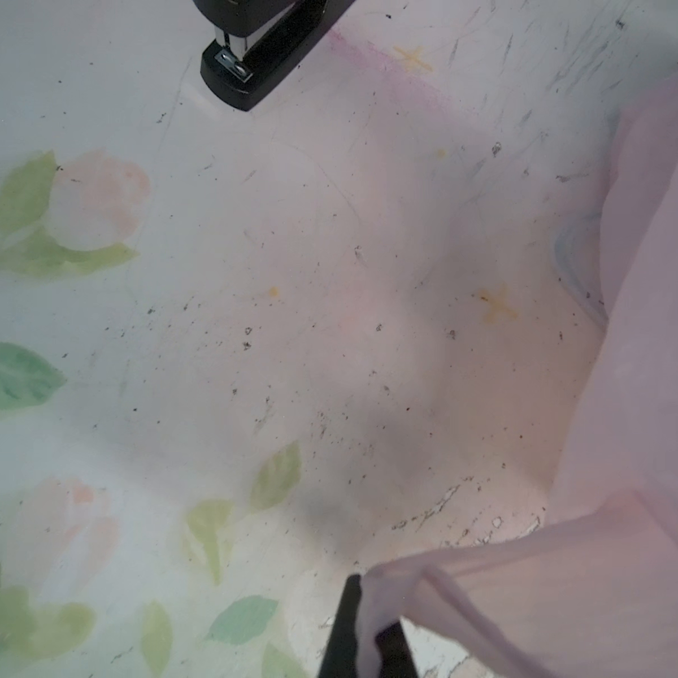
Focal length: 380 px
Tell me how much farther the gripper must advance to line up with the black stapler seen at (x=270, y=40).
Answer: 16.9 centimetres
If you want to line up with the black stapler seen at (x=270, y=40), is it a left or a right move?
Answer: left
